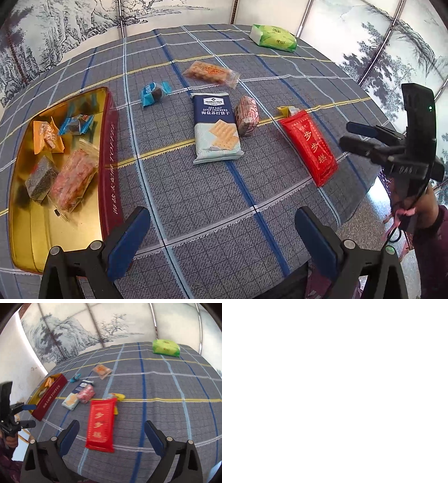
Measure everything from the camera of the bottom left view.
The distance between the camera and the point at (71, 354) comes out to seven hundred ninety-seven millimetres.
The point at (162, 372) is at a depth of two hundred thirty-five millimetres.
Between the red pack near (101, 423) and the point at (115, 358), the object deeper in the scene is the point at (115, 358).
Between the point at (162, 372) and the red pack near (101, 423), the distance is two hundred thirty-eight millimetres.
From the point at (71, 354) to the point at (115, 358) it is six hundred eighty-six millimetres.
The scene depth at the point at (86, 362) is four hundred sixty-four millimetres.
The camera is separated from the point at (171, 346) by two hundred sixty-three millimetres.
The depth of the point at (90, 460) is one hundred thirty-two millimetres.
